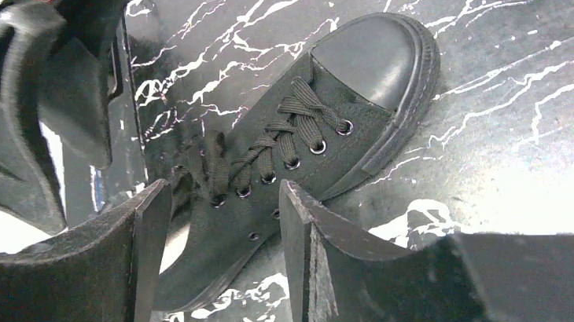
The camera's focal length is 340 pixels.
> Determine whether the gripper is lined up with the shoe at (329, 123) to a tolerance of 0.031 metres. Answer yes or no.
No.
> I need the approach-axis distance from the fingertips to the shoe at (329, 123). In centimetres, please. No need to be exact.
Around 4 centimetres.
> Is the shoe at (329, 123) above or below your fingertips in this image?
Above.
